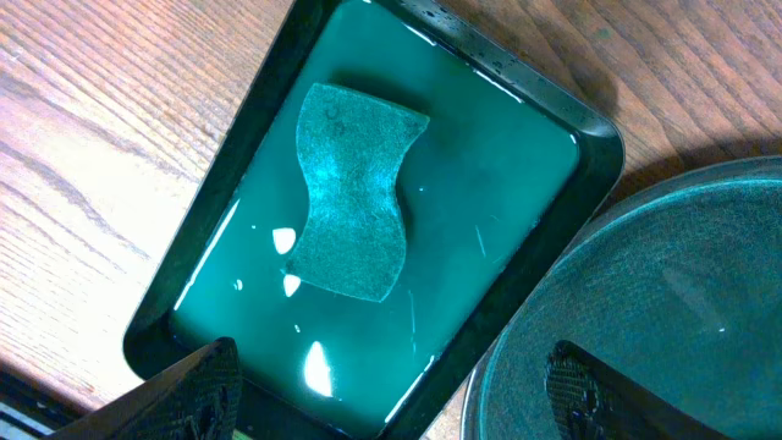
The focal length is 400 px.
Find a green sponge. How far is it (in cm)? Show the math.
Pixel: (357, 132)
Endpoints: (333, 291), (367, 95)
Apparent size = √((367 − 333)² + (291 − 95)²) = 199 px
True size ≈ 11.3 cm
Depth = focal length × true size / apparent size = 400 × 11.3 / 199 = 22.7 cm
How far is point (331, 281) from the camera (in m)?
0.235
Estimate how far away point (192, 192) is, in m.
0.256
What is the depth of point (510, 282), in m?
0.249
